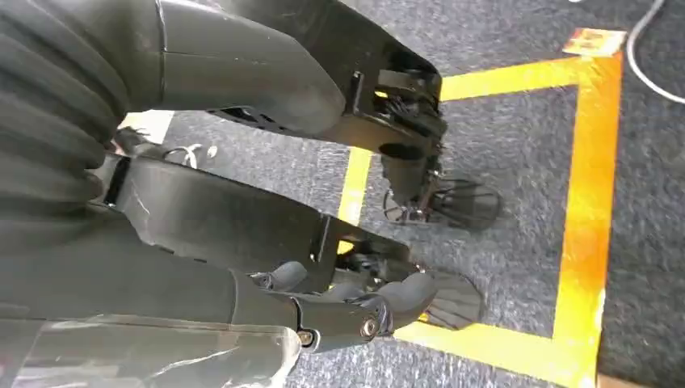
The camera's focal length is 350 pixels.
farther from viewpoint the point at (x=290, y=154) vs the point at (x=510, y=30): The point at (x=290, y=154).
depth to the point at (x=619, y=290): 27.6 inches.
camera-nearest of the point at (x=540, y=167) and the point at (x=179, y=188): The point at (x=179, y=188).
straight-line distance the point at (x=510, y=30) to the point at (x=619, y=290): 28.1 inches.
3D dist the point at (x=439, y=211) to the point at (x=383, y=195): 6.8 inches.
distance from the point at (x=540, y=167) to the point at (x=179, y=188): 33.0 inches.
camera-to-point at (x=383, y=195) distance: 39.9 inches.
